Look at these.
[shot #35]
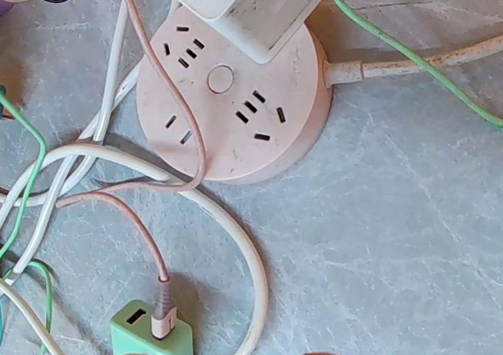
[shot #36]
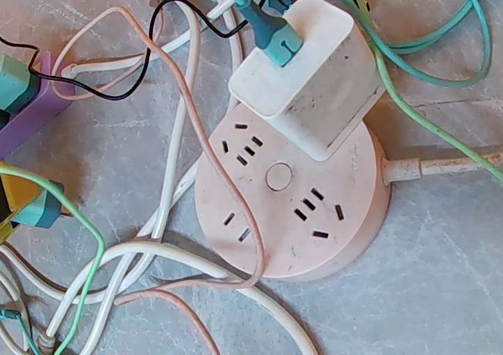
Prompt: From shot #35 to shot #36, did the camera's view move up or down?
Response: up

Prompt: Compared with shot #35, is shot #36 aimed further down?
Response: no

